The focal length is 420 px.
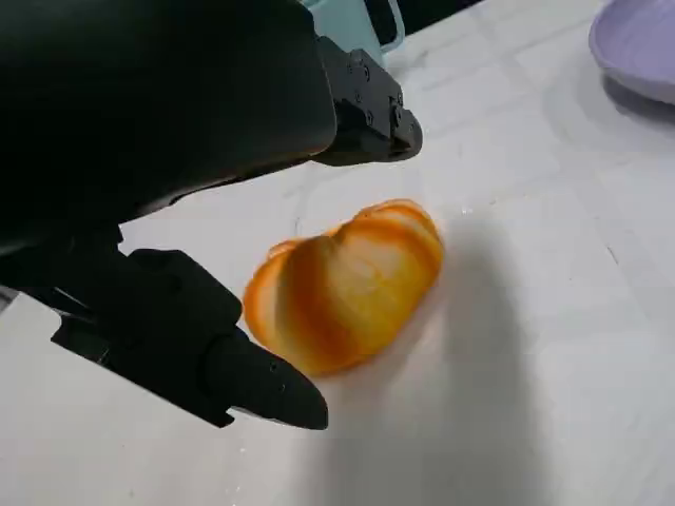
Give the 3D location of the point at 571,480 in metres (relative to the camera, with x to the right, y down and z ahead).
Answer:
(0.072, 0.072, 0.130)

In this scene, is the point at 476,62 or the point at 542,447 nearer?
the point at 542,447

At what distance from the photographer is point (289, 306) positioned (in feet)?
0.57

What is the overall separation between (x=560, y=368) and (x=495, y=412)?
30 millimetres

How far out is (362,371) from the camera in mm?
195

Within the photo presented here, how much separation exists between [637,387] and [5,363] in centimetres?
47.8

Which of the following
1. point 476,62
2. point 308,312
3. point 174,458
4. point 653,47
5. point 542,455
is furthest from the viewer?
point 476,62

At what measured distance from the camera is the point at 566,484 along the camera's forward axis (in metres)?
0.13

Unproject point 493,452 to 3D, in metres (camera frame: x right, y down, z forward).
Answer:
(0.053, 0.070, 0.145)

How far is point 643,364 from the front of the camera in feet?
0.47

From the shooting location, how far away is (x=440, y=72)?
400mm

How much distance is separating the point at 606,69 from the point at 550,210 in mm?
89

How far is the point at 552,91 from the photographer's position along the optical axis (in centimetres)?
28.8

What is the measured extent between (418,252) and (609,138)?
0.14 m

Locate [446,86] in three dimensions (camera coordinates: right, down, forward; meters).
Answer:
(0.093, -0.151, 0.371)

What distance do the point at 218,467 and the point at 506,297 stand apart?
0.15 meters

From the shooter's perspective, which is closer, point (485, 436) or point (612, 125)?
point (485, 436)

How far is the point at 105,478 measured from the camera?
8.67 inches

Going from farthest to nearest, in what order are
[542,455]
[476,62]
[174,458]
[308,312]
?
[476,62] → [174,458] → [308,312] → [542,455]

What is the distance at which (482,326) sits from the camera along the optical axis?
0.18 meters

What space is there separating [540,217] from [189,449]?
8.45 inches

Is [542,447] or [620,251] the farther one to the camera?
[620,251]

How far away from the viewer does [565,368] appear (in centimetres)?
15.4
